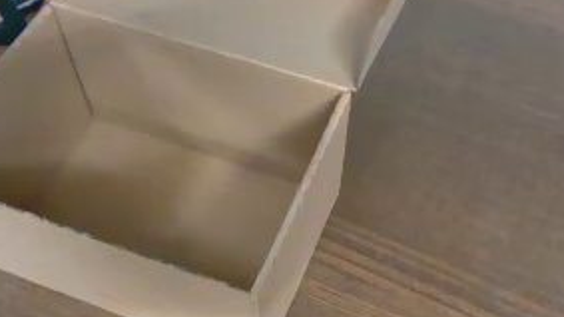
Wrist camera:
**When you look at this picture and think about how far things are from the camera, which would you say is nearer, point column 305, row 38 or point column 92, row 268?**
point column 92, row 268

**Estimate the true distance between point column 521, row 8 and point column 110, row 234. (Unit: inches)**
14.6 inches

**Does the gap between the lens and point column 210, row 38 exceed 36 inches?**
no

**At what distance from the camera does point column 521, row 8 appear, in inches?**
21.3 inches

